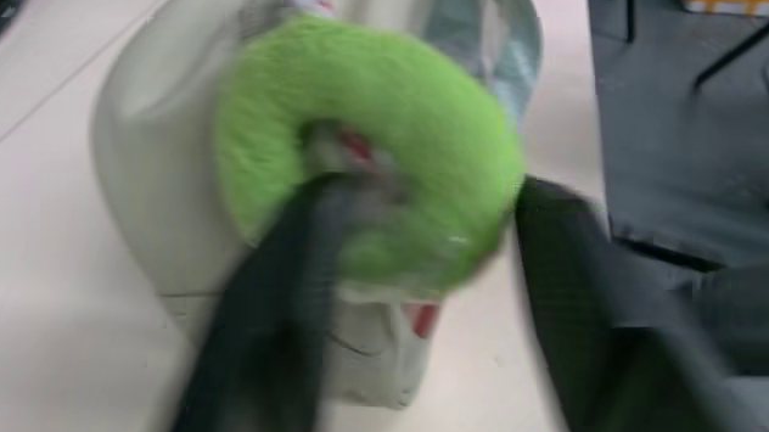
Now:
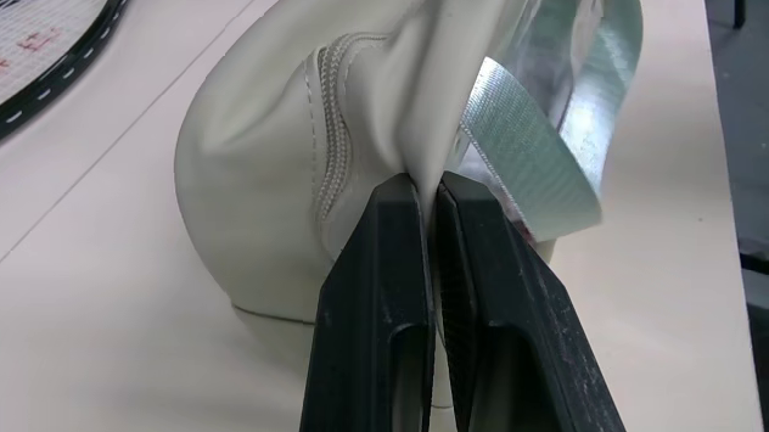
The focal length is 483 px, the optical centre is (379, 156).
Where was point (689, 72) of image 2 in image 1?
[572, 61]
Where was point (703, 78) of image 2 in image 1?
[584, 66]
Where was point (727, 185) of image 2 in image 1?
[598, 153]
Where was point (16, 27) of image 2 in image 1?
out of view
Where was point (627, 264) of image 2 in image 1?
hidden
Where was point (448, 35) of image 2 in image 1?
out of view
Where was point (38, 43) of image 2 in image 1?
out of view
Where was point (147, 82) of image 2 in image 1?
[57, 62]
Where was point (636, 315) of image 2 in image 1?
hidden
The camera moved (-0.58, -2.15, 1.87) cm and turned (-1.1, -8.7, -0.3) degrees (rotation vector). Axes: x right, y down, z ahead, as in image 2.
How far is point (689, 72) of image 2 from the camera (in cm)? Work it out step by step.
Same point in image 1: (572, 61)
Lens distortion: small
Without the rotation = (572, 61) rotated by (1.1, 8.7, 0.3) degrees = (665, 45)
Disparity in y = 45 - 72 = -27 px
Pixels from centre = 45 - 156 = -111 px
Depth = (focal length · move down - pixels from centre · move ahead) / disparity = (483 · (-2.15) - (-111) · 1.87) / (-27) = (-1038.45 - (-207.57)) / (-27) = -830.88 / (-27) = 30.8 cm
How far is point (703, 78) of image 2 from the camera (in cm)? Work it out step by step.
Same point in image 1: (584, 66)
Lens distortion: small
Without the rotation = (584, 66) rotated by (1.1, 8.7, 0.3) degrees = (679, 50)
Disparity in y = 50 - 78 = -28 px
Pixels from centre = 50 - 156 = -106 px
Depth = (focal length · move down - pixels from centre · move ahead) / disparity = (483 · (-2.15) - (-106) · 1.87) / (-28) = (-1038.45 - (-198.22)) / (-28) = -840.23 / (-28) = 30.0 cm
